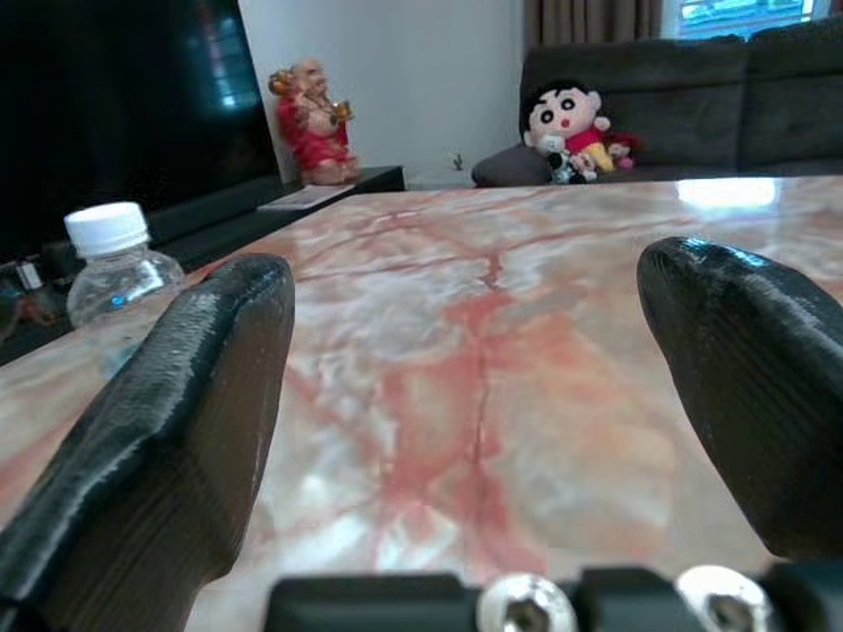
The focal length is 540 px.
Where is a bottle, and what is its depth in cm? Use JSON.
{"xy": [127, 283], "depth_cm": 23.9}
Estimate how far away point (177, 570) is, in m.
0.065
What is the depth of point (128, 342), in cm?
24.3
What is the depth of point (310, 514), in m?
0.240
